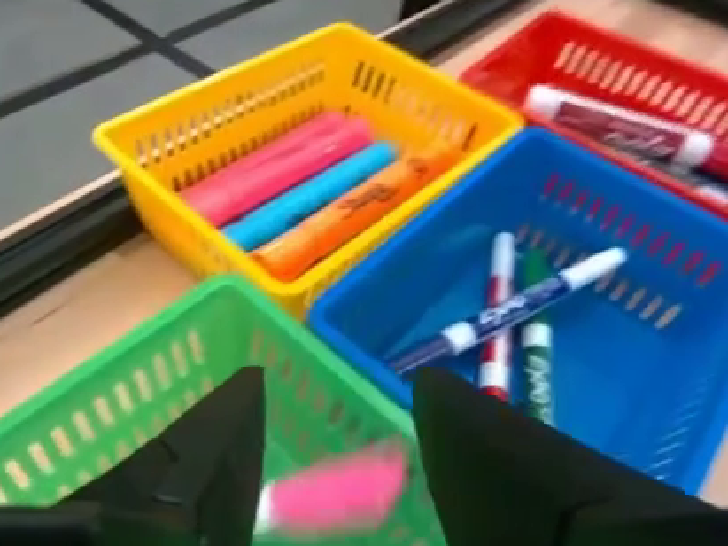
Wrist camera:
If you stretched a string from the blurred pink marker @ (x=332, y=493) straight to point (x=77, y=38), how long would it be? Reply in plain English.

Estimated: 84.7 in.

From the viewpoint of this shot, is the blurred pink marker @ (x=332, y=493) under 10 in away? True or false?

true

Say the depth of the green basket @ (x=85, y=428). Reply in plain English.

Its depth is about 6.2 in.

